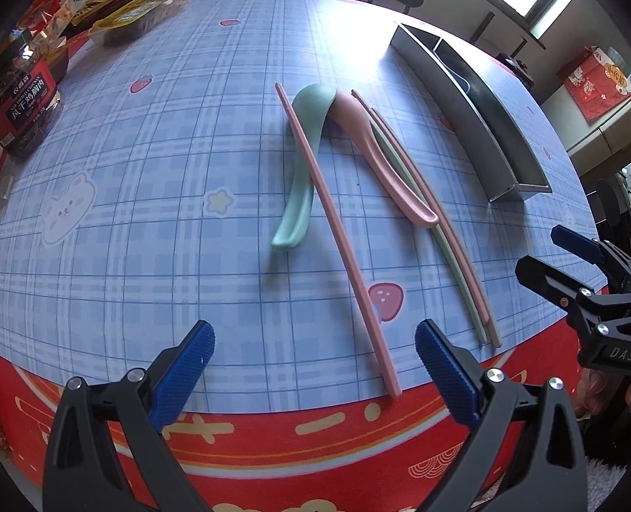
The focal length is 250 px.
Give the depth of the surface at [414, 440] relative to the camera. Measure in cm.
Around 12.6 centimeters.
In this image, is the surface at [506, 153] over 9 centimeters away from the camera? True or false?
true
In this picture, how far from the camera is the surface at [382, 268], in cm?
Looks like 15.4 centimeters.
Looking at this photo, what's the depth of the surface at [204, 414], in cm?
11.0 centimeters, roughly.
